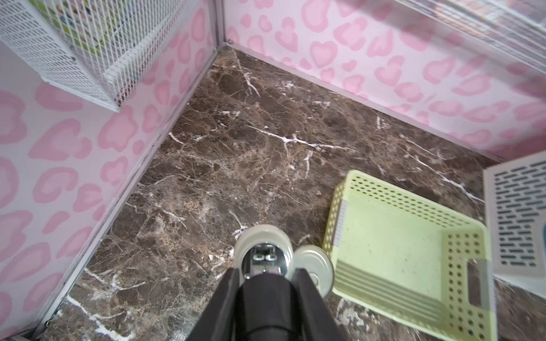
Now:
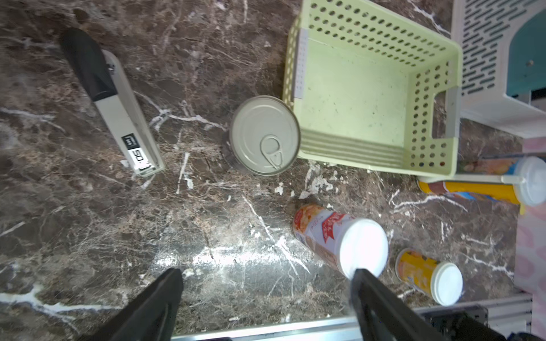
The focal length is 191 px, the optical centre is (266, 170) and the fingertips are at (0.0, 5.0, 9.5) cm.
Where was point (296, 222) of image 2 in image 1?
out of view
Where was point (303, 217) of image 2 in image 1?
out of view
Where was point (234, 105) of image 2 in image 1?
[289, 231]
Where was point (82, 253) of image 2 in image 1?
[165, 317]
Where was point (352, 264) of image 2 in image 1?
out of view
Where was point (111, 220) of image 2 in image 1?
[190, 298]
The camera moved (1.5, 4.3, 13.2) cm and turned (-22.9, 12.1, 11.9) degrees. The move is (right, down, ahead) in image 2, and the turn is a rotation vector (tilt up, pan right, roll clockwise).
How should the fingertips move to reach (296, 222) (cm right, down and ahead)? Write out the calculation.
In image 1: out of view, so can't triangulate
Depth ≈ 29.9 cm
Right of the camera ≈ 4.6 cm
Down from the camera ≈ 7.7 cm
From the fingertips = (right, down, depth) - fingertips = (4.6, 7.7, 29.9) - (0.0, 5.0, 9.5) = (4.6, 2.7, 20.4) cm
Between the fingers? no
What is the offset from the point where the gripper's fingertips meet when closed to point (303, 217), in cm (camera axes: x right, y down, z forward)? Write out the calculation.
In image 1: out of view, so can't triangulate
Depth ≈ 28.4 cm
Right of the camera ≈ 5.5 cm
Down from the camera ≈ 6.6 cm
From the fingertips = (right, down, depth) - fingertips = (5.5, 6.6, 28.4) - (0.0, 5.0, 9.5) = (5.5, 1.6, 18.9) cm
Between the fingers? no
